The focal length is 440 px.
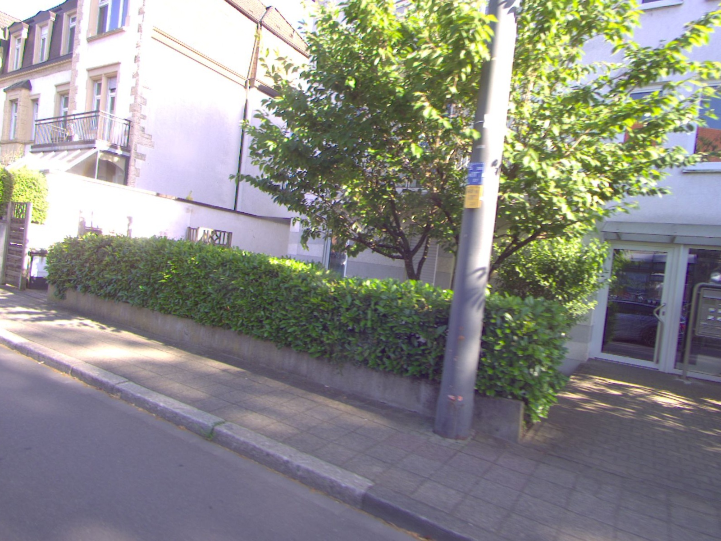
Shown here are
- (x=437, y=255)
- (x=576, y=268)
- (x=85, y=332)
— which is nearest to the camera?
(x=576, y=268)

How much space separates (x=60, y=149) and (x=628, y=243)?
18277 millimetres

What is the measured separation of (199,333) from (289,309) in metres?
1.85

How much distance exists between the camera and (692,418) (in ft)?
16.4

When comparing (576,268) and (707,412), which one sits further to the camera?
(576,268)

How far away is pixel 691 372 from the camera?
7260 millimetres

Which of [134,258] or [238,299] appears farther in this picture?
[134,258]

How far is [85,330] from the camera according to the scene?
271 inches

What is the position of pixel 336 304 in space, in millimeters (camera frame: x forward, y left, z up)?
(5033, 262, -374)

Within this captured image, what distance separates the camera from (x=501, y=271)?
6.92 m

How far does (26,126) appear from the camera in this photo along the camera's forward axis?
22.1 metres

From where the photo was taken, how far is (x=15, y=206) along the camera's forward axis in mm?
10412

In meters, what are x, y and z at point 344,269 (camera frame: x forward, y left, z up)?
(10.81, 0.39, 0.02)

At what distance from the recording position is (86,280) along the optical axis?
8121 millimetres

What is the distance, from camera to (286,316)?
5.43 metres

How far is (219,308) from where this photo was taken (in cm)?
614

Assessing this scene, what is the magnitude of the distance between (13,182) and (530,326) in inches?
460

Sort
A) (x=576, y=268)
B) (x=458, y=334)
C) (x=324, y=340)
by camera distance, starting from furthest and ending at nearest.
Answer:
(x=576, y=268) → (x=324, y=340) → (x=458, y=334)

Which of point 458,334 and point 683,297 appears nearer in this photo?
point 458,334

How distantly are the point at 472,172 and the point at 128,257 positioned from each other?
228 inches

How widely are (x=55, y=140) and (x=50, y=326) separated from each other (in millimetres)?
17045

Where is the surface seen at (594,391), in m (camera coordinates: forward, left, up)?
(5.79, -3.13, -1.55)

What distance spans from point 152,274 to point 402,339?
4.22 meters
